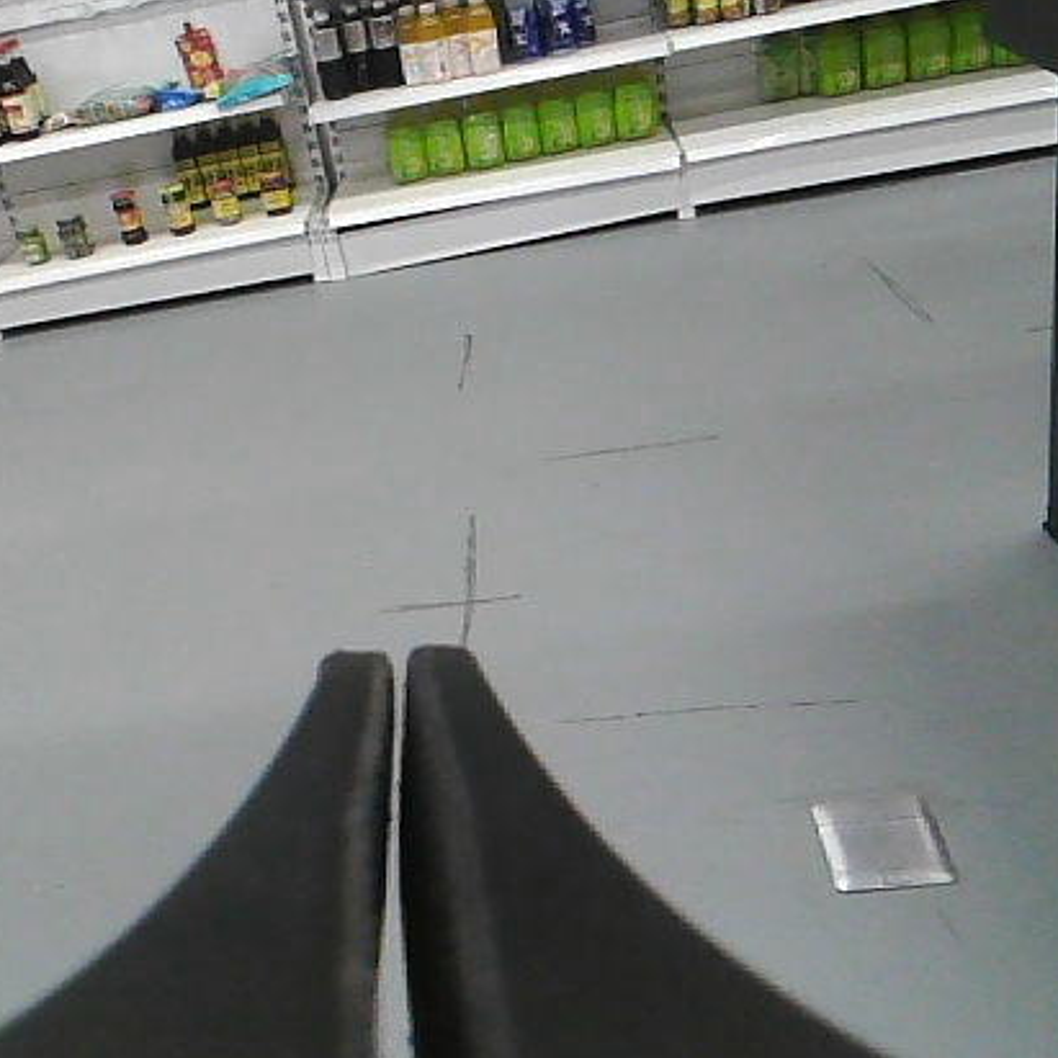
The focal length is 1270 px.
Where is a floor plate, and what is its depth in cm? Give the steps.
Location: (884, 843)
Opposite edges: (823, 848), (944, 836)
Size in the image = √((944 − 823)² + (848 − 836)²) = 122 px
Actual size ≈ 11.7 cm
Depth = focal length × actual size / size in the image = 1270 × 11.7 / 122 = 121.8 cm
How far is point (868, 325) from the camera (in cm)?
238.4
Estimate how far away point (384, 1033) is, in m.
1.193
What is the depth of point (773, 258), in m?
2.789
